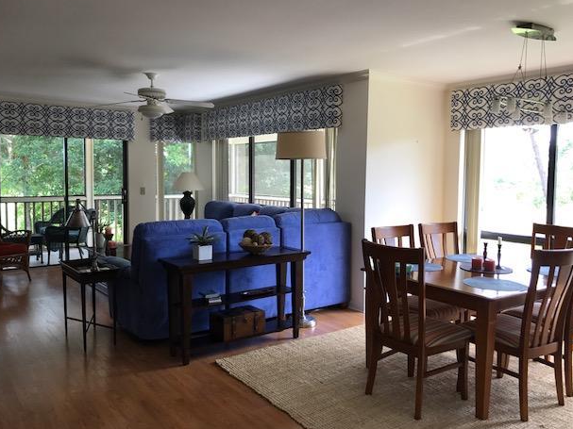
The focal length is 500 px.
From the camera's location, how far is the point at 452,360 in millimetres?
3694

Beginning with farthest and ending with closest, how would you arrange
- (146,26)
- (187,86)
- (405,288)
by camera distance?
1. (187,86)
2. (146,26)
3. (405,288)

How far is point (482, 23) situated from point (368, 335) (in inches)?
87.3

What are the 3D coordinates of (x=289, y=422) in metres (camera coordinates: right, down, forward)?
(0.02, 1.17, 2.84)

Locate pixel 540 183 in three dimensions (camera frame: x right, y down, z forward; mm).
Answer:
(2521, -309, 4978)

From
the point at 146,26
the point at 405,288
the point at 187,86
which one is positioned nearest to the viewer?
the point at 405,288

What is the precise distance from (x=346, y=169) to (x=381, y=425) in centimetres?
287

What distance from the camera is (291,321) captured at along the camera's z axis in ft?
14.2

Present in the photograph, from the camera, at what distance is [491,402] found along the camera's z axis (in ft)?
10.1

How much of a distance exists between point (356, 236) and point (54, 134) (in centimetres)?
450

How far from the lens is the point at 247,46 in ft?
12.9

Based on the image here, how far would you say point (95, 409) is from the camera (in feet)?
9.69

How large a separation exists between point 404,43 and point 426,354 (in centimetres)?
229

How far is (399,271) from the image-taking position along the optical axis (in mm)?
2836

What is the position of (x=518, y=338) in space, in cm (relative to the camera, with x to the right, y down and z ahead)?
(131, 70, 284)

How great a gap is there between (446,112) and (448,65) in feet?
3.54

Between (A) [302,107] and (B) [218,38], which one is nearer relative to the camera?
(B) [218,38]

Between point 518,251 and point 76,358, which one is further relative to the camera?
point 518,251

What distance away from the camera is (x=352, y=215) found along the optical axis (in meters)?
5.11

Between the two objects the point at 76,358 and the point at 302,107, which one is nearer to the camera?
the point at 76,358

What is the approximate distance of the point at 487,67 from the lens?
4.57 m

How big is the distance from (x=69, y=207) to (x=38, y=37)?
390 centimetres

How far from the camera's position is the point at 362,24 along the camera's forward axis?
332 centimetres
